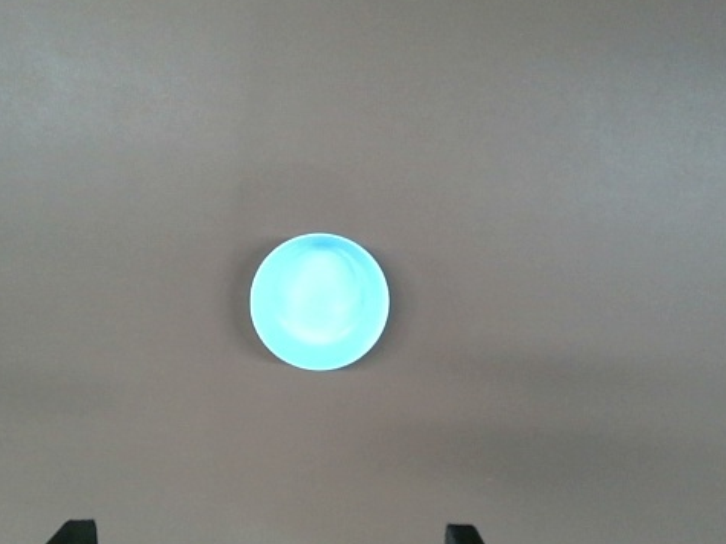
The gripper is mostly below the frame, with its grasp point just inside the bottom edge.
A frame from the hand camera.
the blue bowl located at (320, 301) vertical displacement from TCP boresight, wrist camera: Up: 1.4 inches.
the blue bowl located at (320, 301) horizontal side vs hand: Right.
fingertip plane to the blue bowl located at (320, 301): 15.2 inches.
